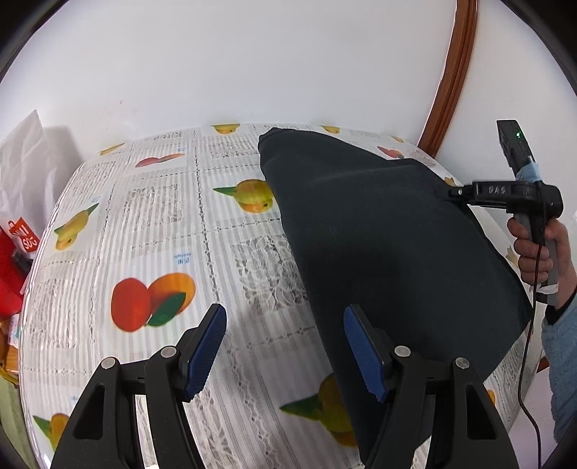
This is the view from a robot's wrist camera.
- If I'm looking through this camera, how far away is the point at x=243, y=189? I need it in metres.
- 0.27 m
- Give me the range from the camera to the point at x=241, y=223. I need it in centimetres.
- 23 cm
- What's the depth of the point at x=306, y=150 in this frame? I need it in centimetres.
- 26 cm
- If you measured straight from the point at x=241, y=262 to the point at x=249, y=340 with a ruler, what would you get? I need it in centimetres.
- 7 cm
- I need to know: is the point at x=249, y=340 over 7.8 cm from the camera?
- Yes
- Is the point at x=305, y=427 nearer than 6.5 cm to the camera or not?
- No
